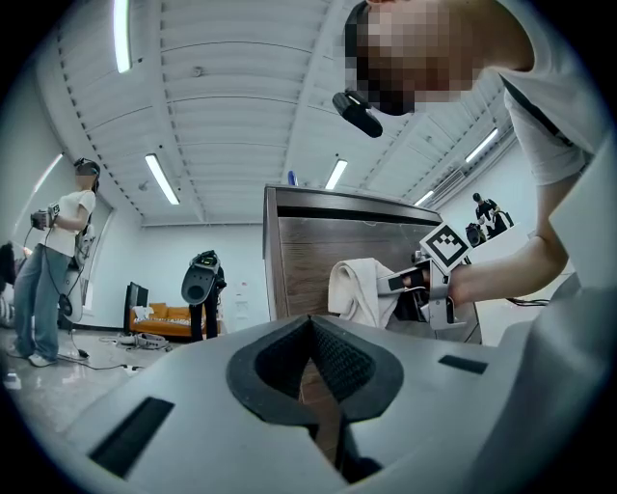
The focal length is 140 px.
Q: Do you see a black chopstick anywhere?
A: no
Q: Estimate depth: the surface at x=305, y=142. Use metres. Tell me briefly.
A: 2.19 meters or so.
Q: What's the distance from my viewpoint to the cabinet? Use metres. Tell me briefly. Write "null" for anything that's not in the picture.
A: That's 0.28 meters.
